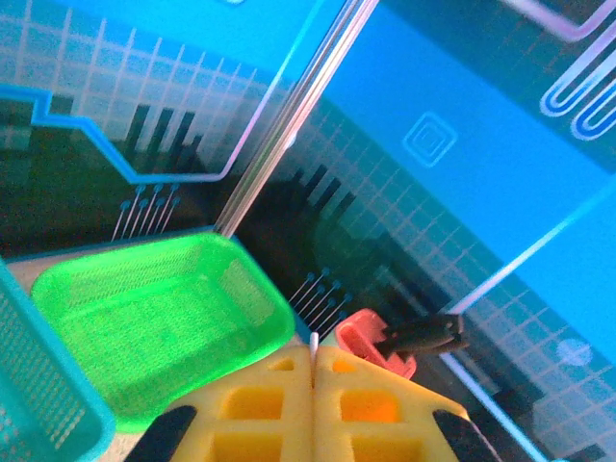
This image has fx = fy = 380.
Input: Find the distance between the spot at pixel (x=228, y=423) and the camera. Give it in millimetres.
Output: 60 millimetres
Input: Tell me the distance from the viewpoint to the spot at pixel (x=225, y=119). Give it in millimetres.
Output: 698 millimetres
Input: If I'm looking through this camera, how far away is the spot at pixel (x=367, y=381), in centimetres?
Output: 7.3 centimetres
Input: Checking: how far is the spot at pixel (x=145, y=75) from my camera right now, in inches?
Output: 20.8 inches
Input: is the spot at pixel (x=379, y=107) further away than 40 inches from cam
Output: No
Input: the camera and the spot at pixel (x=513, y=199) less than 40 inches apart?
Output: Yes
